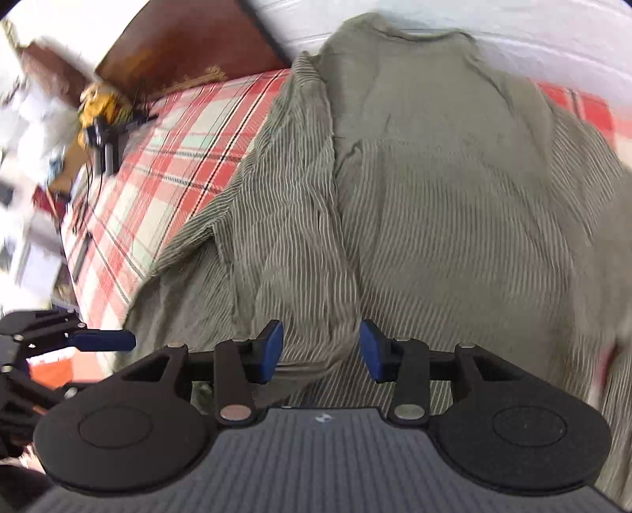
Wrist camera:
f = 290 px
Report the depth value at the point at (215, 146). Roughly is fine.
roughly 42 cm
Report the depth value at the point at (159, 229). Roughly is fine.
roughly 41 cm
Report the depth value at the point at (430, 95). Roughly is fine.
roughly 24 cm
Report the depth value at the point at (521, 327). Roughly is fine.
roughly 16 cm
